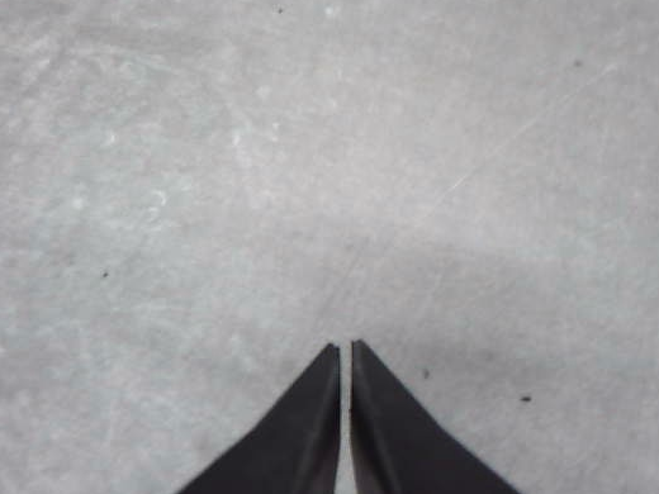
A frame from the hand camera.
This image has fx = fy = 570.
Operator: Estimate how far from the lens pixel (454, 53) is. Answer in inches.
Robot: 16.4in
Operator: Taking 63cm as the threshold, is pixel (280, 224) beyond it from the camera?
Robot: No
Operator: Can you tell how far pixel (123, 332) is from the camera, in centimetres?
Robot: 33.1cm
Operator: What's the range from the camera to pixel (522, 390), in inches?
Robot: 12.1in
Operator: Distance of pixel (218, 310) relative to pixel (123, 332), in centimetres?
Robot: 5.4cm
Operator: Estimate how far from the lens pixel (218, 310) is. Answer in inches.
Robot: 13.1in
